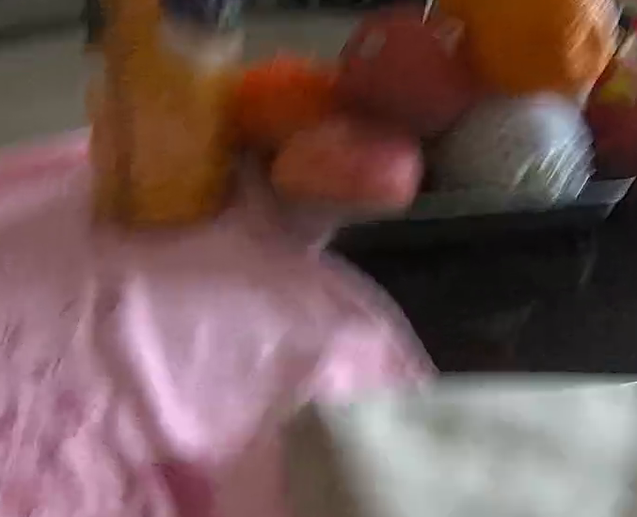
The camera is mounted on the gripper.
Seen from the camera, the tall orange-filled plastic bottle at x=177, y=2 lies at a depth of 0.34 metres.
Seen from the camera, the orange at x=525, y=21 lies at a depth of 0.38 metres.
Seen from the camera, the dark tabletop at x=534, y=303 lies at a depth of 0.38 metres.
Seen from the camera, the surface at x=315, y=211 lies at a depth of 0.38 metres.
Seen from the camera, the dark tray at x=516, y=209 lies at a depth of 0.40 metres.
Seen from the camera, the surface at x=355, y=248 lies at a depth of 0.39 metres.
